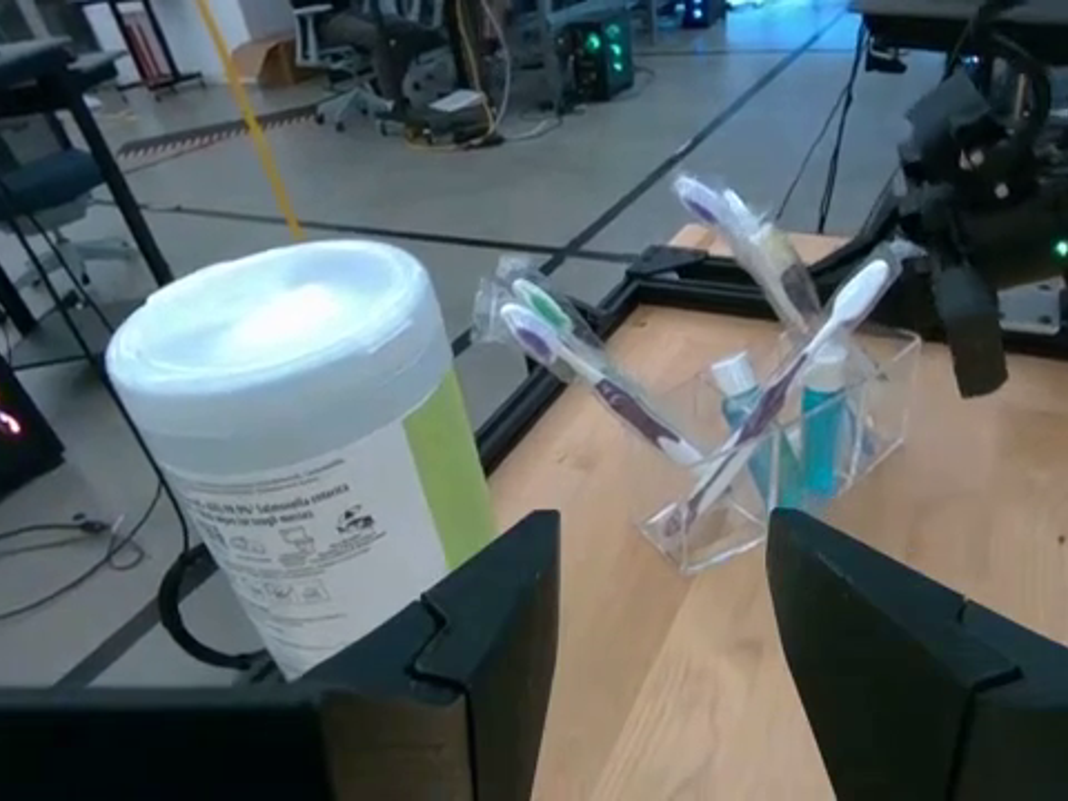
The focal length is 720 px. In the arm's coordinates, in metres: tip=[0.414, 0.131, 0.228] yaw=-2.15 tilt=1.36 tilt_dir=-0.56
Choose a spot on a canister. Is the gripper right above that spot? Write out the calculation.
Canister: at (310, 455)
Spot straight below the gripper: below the image
Offset right in the image ≈ -0.100 m
Offset up in the image ≈ 0.091 m
Image right, in the arm's axes = (cos(yaw), sin(yaw)) = (cos(-2.15), sin(-2.15)) = (-0.547, -0.837)
Image up, in the arm's axes = (-sin(yaw), cos(yaw)) = (0.837, -0.547)
Move = offset right × image right + offset up × image up = -0.100 × (-0.547, -0.837) + 0.091 × (0.837, -0.547) = (0.131, 0.034) m
New position = tip + move = (0.414, 0.131) + (0.131, 0.034) = (0.545, 0.165) m
Distance to move = √(0.131² + 0.034²) = 0.135 m
Lined up (within 0.02 m)? 0.135 ≥ 0.02, so no
